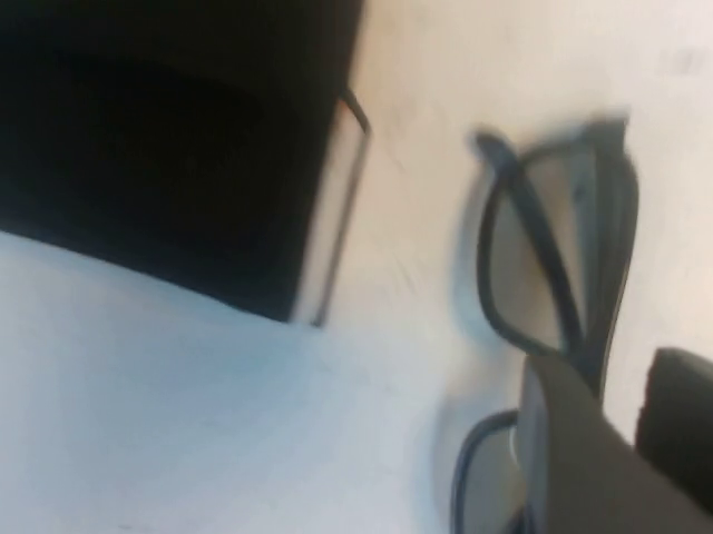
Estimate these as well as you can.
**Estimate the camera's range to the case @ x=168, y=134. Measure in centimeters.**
Depth: 21.1 cm.

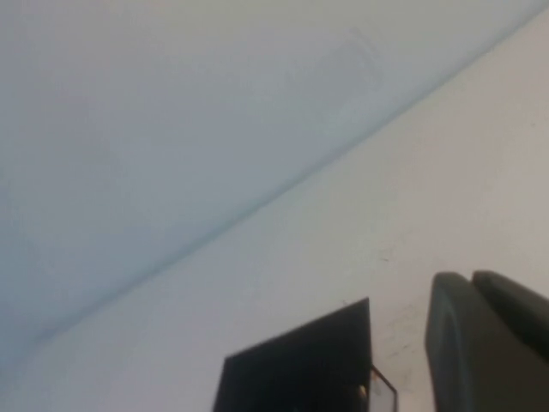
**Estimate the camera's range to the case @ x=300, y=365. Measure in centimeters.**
Depth: 42.9 cm.

